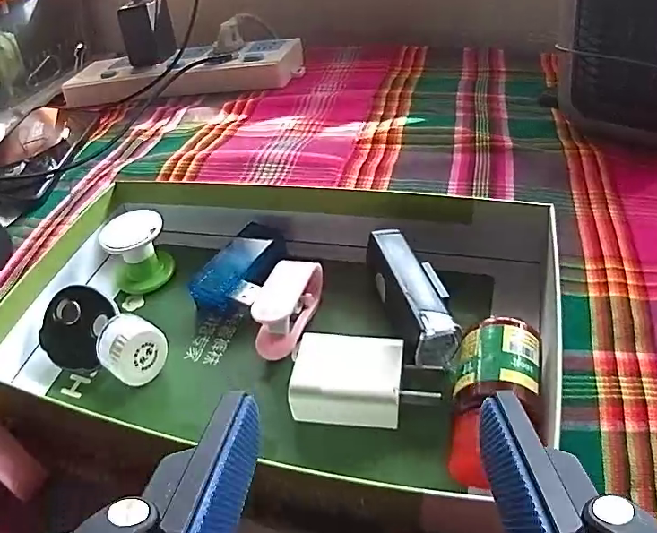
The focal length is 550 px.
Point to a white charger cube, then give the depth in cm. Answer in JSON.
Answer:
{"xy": [348, 391], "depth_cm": 19.2}

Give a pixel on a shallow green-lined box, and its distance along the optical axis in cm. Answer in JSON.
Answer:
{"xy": [332, 194], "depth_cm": 26.9}

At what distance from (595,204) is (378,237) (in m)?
0.146

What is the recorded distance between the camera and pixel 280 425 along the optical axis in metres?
0.208

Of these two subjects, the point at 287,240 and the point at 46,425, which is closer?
the point at 46,425

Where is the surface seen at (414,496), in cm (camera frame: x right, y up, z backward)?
(2.4, -6.6, -14.7)

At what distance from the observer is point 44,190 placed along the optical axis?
0.377m

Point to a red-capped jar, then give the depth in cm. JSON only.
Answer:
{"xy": [494, 373], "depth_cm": 17.6}

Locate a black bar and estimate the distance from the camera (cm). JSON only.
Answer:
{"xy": [413, 302], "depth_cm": 21.2}

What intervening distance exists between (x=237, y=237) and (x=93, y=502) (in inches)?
5.77

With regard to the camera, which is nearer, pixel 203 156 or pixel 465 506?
pixel 465 506

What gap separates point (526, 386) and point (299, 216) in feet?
0.492

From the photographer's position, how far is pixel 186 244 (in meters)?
0.306

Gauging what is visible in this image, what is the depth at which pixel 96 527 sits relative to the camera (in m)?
0.073

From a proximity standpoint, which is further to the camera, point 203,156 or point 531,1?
point 531,1

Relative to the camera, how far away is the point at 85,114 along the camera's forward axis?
48.0 centimetres

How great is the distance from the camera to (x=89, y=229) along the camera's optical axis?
0.950 ft

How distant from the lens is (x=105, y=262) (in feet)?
0.997

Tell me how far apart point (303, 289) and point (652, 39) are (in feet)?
0.911

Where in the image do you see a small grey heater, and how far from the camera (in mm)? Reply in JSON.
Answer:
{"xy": [642, 51], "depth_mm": 301}

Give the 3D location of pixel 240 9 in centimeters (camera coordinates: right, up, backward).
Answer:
(-10.8, 30.6, -60.4)

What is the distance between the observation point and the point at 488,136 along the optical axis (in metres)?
0.366
